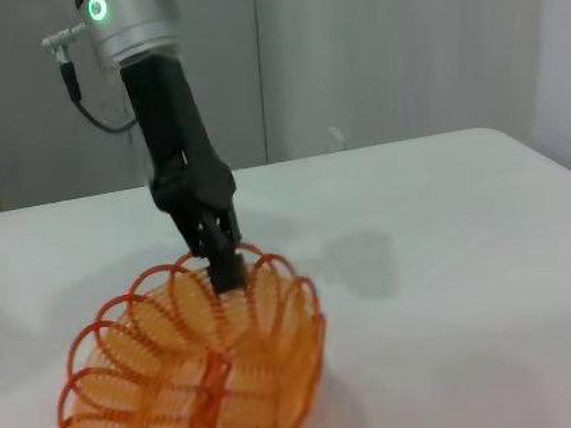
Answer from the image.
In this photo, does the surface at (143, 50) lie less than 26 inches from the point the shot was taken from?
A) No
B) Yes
B)
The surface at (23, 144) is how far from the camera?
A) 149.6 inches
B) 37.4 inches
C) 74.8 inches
C)
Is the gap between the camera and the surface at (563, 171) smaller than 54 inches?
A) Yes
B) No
A)
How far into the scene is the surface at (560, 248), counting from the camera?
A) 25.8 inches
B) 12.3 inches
A)
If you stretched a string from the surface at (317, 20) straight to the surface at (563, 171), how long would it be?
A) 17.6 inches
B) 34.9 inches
B)
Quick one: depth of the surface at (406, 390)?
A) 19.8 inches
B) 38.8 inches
A)
